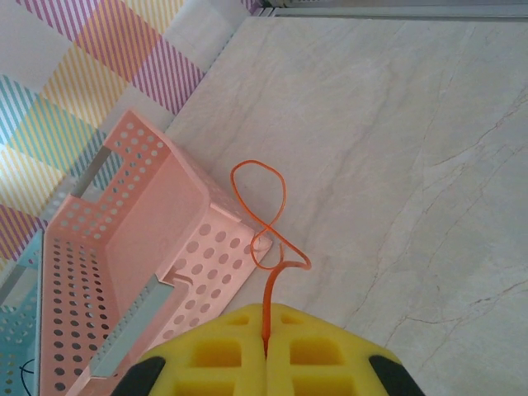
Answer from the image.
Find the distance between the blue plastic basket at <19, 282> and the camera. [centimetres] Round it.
46 cm.
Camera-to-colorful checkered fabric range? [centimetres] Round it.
Roughly 46 cm from the viewpoint.
